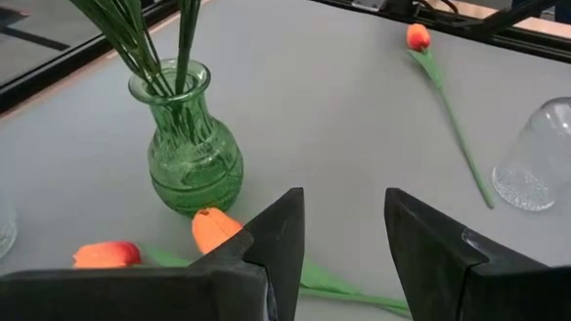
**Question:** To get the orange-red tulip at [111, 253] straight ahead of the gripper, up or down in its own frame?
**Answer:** down

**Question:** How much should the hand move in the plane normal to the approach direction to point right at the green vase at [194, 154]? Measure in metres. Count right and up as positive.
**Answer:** [-0.098, -0.026]

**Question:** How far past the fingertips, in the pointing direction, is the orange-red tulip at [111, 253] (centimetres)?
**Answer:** 9.5

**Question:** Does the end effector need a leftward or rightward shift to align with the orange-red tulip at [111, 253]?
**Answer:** left

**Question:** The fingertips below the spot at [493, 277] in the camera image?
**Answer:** no

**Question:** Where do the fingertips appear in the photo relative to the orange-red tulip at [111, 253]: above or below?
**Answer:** above

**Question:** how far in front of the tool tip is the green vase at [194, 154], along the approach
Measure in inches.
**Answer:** 4.6

